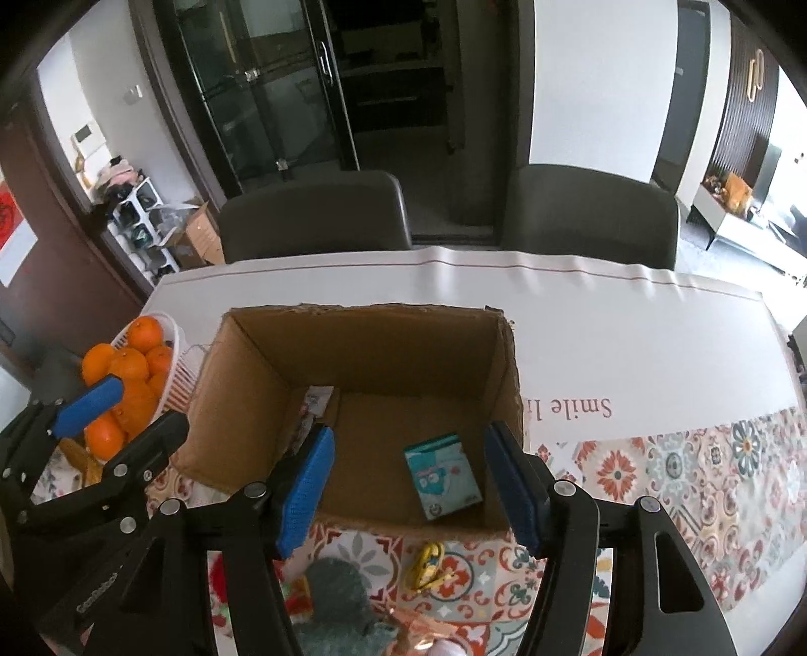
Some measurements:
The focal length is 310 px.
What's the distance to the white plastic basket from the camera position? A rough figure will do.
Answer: 13 inches
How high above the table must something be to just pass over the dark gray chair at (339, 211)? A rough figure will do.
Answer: 4 inches
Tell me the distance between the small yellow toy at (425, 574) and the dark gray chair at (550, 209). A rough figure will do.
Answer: 21 inches
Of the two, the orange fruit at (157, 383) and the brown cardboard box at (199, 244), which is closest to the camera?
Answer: The orange fruit
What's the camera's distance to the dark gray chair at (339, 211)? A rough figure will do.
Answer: 18 inches
